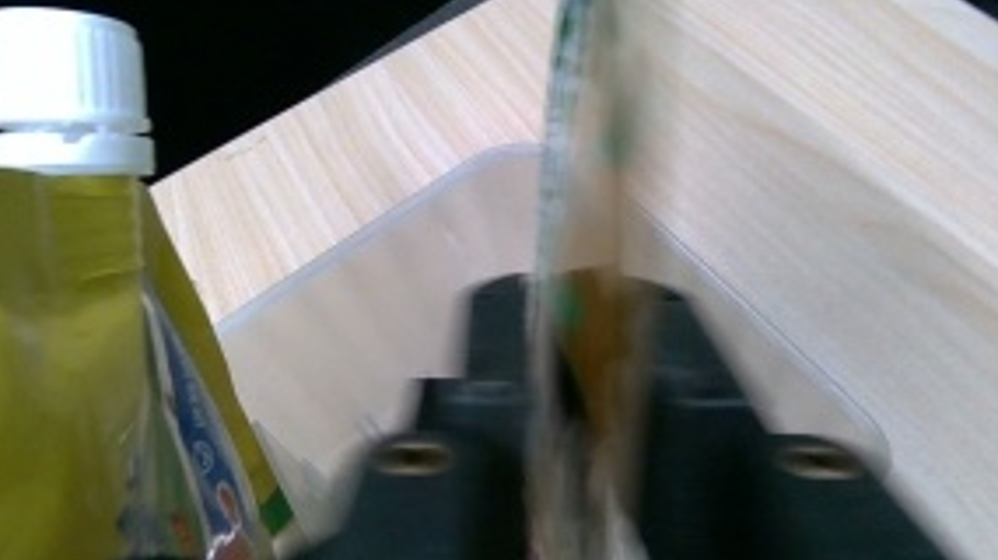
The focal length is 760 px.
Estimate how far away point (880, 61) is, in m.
0.325
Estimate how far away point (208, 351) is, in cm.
16.1
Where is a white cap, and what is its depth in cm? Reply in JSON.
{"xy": [64, 85], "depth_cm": 9.8}
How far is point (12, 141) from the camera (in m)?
0.097
